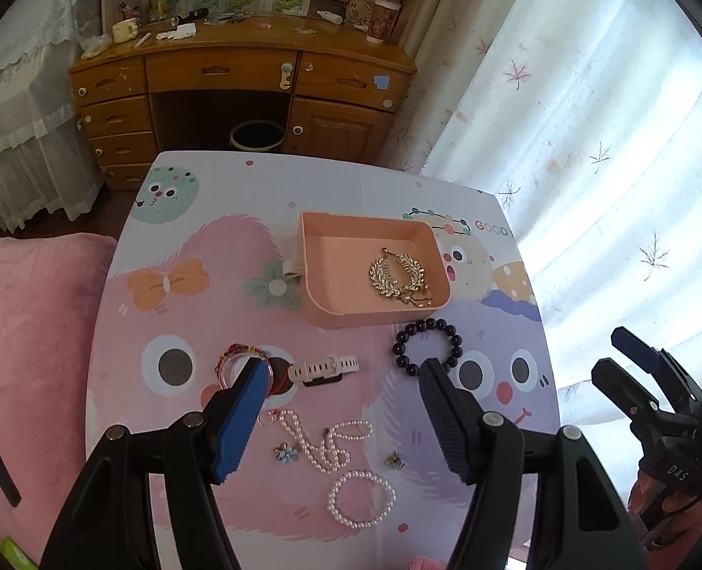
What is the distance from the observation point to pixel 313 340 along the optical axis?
318 millimetres

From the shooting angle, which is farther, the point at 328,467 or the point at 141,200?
the point at 141,200

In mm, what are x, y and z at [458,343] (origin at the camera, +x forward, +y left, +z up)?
(351, -139, -76)

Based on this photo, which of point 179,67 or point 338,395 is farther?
point 179,67

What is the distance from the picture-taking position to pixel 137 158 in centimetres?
82.6

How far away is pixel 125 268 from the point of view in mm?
287

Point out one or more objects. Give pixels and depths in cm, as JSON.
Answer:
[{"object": "pink tray", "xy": [322, 312], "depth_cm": 29.0}, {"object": "gold leaf brooch", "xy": [400, 279], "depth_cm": 37.6}]

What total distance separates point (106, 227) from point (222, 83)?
799 mm

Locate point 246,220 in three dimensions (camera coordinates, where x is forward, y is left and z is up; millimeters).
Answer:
(365, 140, 87)

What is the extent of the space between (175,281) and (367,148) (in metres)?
0.859

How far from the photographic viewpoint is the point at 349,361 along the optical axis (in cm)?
26.6

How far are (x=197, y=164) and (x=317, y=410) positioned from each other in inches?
15.86

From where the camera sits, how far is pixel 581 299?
1.144 feet

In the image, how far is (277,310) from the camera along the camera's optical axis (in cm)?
32.3

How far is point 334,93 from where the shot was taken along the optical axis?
0.743 meters

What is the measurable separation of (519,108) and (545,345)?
0.468m

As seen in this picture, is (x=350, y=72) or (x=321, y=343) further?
(x=350, y=72)

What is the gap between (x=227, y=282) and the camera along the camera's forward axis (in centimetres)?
32.0
